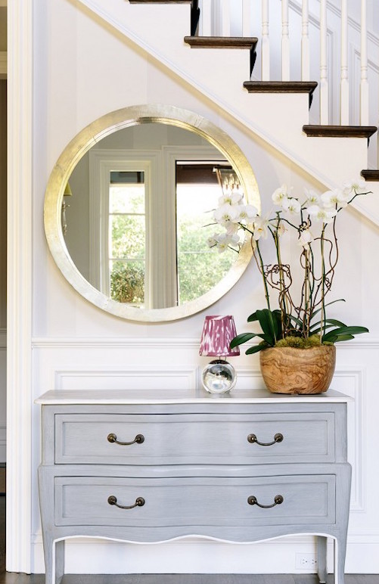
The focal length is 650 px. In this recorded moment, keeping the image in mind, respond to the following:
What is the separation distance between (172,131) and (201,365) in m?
1.02

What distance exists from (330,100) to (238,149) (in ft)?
2.38

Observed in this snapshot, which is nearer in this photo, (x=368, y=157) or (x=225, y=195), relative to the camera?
(x=225, y=195)

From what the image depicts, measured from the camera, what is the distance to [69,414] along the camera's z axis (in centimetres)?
244

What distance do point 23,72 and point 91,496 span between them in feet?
5.82

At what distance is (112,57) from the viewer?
9.36 feet

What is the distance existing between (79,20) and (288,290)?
148cm

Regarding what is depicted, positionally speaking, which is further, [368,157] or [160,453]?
[368,157]

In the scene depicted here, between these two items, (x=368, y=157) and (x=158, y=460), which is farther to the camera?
(x=368, y=157)

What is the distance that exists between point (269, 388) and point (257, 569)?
79 centimetres

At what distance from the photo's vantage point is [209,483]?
2405mm

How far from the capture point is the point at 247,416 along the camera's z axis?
7.99 ft

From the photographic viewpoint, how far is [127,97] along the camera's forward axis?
9.36 feet

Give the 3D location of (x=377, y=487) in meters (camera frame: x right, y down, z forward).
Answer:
(0.81, 0.84, 2.78)

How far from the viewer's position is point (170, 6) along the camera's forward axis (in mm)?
2797

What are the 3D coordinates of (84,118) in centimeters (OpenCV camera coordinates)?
(-45, -75, 285)

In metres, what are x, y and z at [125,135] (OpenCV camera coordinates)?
(-0.28, -0.68, 2.85)

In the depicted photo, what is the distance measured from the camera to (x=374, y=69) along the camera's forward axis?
11.1 feet

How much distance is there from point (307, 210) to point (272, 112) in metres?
0.45

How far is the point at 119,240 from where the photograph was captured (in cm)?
283

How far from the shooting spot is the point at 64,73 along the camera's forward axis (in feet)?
9.36
